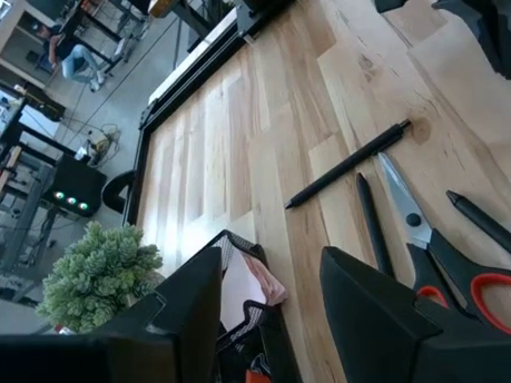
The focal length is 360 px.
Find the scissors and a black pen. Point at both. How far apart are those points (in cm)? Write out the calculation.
Scissors: at (471, 276), depth ~ 23.1 cm
Black pen: at (392, 134), depth ~ 32.8 cm
Difference across the image ~ 11.1 cm
Depth difference = 32.8 - 23.1 = 9.7 cm
Distance = sqrt(difference across the image**2 + depth difference**2) = sqrt(11.1**2 + 9.7**2) = 14.7 cm
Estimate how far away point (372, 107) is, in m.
0.370
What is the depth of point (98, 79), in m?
5.227
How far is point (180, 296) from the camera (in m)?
0.072
